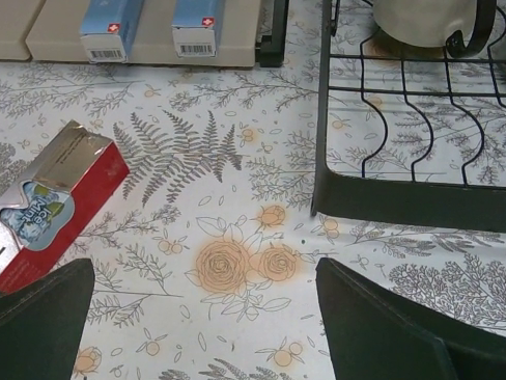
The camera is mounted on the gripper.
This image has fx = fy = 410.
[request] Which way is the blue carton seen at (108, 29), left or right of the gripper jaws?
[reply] left
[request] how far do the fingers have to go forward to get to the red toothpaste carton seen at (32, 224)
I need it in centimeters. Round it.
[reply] 10 cm
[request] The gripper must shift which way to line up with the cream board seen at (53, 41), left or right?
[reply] left
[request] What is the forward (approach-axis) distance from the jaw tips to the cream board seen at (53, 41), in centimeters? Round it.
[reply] 31 cm
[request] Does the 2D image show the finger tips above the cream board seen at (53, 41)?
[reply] no
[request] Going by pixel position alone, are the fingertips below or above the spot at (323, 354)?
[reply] above
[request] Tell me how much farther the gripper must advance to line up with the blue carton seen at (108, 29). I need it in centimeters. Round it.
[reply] 26 cm
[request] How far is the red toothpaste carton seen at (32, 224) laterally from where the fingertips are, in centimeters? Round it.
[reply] 12 cm left
